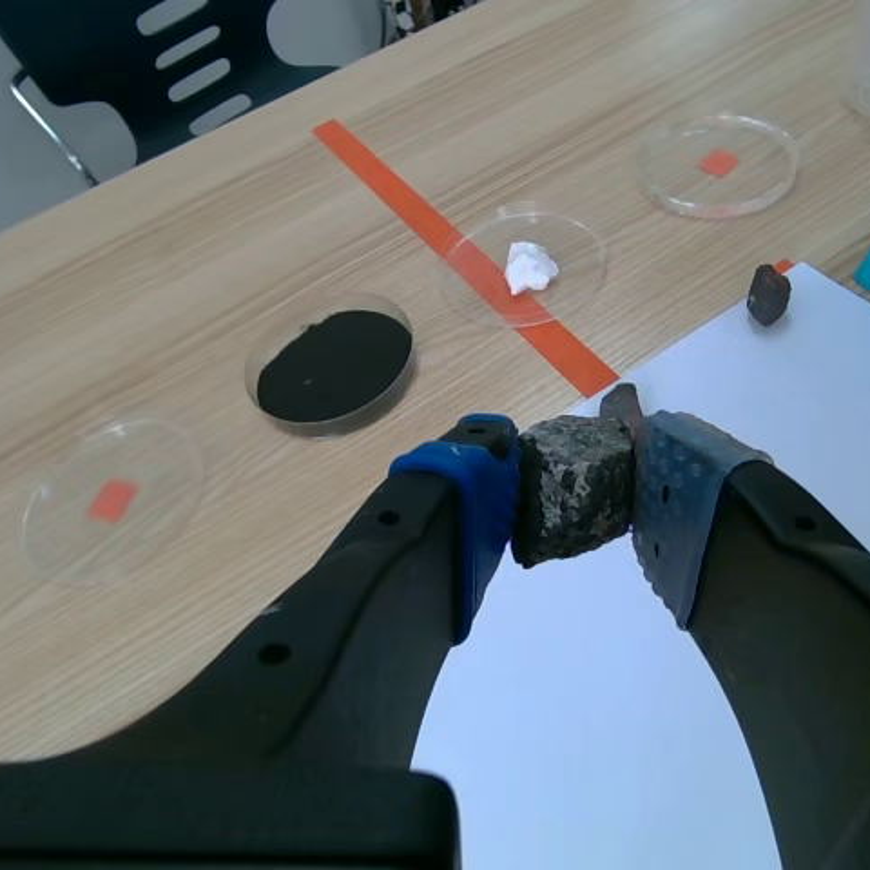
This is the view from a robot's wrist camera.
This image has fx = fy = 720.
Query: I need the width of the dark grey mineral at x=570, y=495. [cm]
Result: 2.4 centimetres
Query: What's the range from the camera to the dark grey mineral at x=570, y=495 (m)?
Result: 0.140 metres
